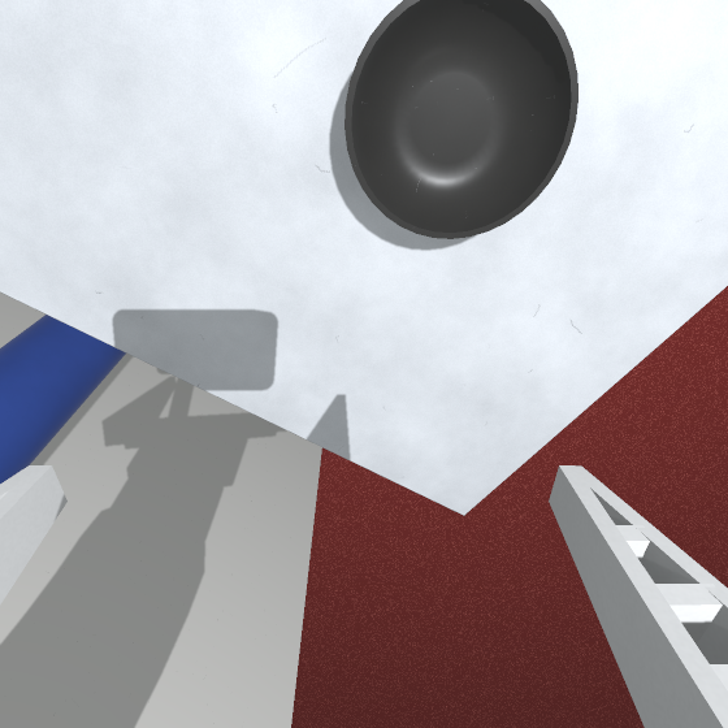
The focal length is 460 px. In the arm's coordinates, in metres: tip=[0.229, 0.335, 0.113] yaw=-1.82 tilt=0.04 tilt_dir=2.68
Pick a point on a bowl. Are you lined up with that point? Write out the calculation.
Bowl: at (460, 112)
Spot straight below the gripper: (342, 232)
Error right in the picture: about 0.057 m
Error up in the picture: about 0.057 m
Picture right, in the arm's axes = (cos(yaw), sin(yaw)) = (cos(-1.82), sin(-1.82)) = (-0.247, -0.969)
Picture up, in the arm's axes = (-sin(yaw), cos(yaw)) = (0.969, -0.247)
Move = error right * picture right + error up * picture up = 0.057 * (-0.247, -0.969) + 0.057 * (0.969, -0.247) = (0.041, -0.069) m
Target = tip + move = (0.229, 0.335) + (0.041, -0.069) = (0.270, 0.266) m
Length of the move = sqrt(0.041^2 + (-0.069)^2) = 0.080 m
Lined up (within 0.02 m)? 0.080 >= 0.02, so no
